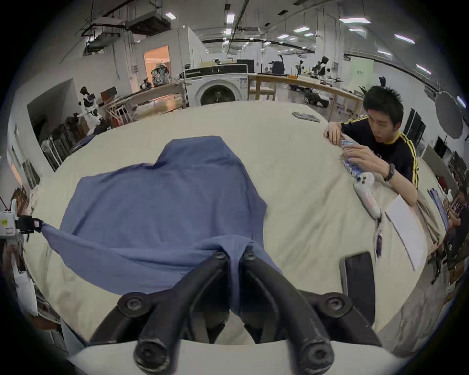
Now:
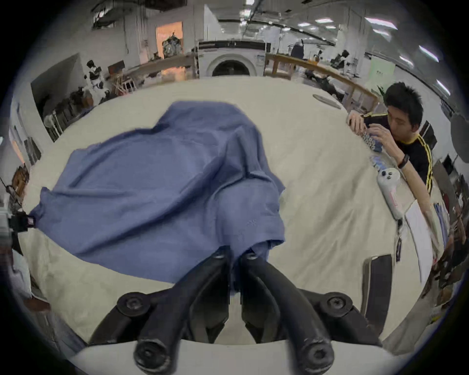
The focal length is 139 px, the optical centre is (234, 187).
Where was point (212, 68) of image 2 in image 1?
[200, 95]
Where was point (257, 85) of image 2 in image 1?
[240, 112]
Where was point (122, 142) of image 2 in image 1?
[128, 177]
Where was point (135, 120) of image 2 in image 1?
[136, 156]
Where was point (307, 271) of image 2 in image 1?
[285, 269]
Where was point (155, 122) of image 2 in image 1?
[155, 160]
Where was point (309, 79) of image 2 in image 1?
[294, 91]
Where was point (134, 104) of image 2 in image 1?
[132, 138]
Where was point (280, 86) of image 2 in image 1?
[262, 110]
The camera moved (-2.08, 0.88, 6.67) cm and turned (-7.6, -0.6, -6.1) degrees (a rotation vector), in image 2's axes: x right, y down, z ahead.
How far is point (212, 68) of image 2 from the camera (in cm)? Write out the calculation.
Same point in image 1: (200, 95)
Lens distortion: too large to triangulate
Estimated depth ≈ 95.8 cm
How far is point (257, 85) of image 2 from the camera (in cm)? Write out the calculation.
Same point in image 1: (240, 112)
Lens distortion: too large to triangulate
Estimated depth ≈ 54.3 cm
